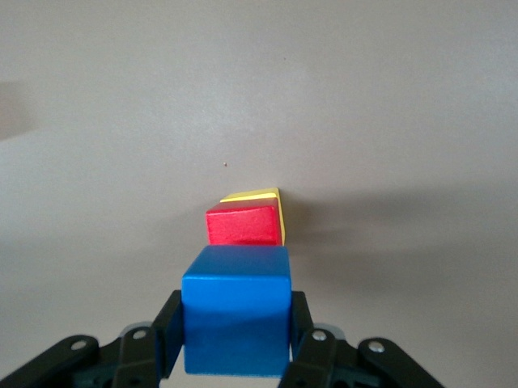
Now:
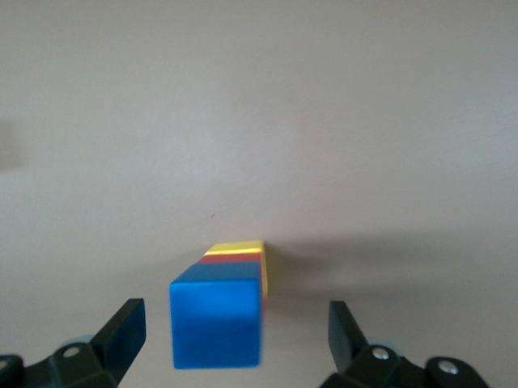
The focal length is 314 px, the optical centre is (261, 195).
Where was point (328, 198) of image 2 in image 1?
[343, 140]
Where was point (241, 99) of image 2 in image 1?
[246, 38]
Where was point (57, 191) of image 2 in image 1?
[69, 150]
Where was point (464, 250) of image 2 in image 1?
[491, 187]
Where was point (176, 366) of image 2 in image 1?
moved
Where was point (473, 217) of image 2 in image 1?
[502, 151]
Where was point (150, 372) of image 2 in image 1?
hidden
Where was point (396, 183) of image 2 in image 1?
[416, 119]
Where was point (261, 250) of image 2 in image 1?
[275, 196]
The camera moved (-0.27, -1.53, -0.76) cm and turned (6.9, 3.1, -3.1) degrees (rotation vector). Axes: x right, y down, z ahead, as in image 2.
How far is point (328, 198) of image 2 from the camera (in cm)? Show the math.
Match in image 1: (343, 140)
Lens distortion: small
Corrected for the turn = (343, 140) rotated by (-6.9, -3.1, 3.1) degrees = (326, 183)
Disparity in y = 183 - 198 = -15 px
Pixels from centre = 183 - 195 = -12 px
Depth = (focal length · move down - pixels from centre · move ahead) / disparity = (314 · (-1.53) - (-12) · (-0.76)) / (-15) = (-480.42 - 9.12) / (-15) = -489.54 / (-15) = 32.6 cm
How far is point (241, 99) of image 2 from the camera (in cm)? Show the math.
Match in image 1: (246, 38)
Lens distortion: small
Corrected for the turn = (246, 38) rotated by (-6.9, -3.1, 3.1) degrees = (237, 81)
Disparity in y = 81 - 99 = -18 px
Pixels from centre = 81 - 195 = -114 px
Depth = (focal length · move down - pixels from centre · move ahead) / disparity = (314 · (-1.53) - (-114) · (-0.76)) / (-18) = (-480.42 - 86.64) / (-18) = -567.06 / (-18) = 31.5 cm
